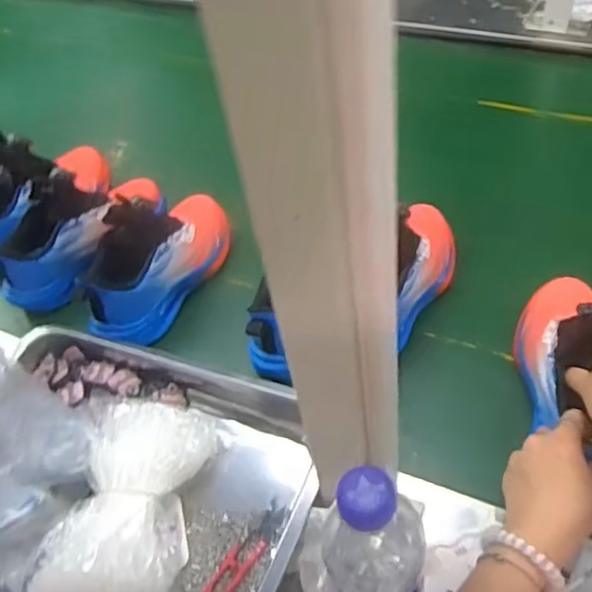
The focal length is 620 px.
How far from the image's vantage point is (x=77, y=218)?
2.471 ft

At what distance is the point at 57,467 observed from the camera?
1.861 feet

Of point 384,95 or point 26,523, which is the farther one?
point 26,523

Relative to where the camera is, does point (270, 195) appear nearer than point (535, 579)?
Yes

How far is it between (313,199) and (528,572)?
292 mm

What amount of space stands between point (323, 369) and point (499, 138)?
0.87 metres

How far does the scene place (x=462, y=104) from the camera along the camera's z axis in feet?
3.58

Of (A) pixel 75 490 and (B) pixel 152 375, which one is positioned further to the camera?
(B) pixel 152 375

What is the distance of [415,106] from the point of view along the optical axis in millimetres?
1105

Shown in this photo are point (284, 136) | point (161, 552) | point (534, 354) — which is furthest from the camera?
point (534, 354)

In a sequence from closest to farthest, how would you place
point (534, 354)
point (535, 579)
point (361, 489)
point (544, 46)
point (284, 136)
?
point (284, 136) → point (361, 489) → point (535, 579) → point (534, 354) → point (544, 46)

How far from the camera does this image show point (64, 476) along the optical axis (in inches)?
21.75

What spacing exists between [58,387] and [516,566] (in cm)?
45.8

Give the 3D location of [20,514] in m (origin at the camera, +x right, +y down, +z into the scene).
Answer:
(-0.225, 0.179, 0.522)

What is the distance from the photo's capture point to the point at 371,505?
310 millimetres

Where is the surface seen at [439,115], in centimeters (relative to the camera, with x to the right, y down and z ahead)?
(25.7, -32.3, 110.4)

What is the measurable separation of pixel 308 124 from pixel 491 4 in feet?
3.44

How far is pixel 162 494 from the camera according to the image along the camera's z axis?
542mm

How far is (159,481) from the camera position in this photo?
1.771 ft

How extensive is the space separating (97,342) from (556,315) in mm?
474

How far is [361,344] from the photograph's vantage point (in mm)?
337

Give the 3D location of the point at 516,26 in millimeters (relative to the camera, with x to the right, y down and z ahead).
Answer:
(380, -463, 1056)

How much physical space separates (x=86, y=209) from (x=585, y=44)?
82.2 centimetres
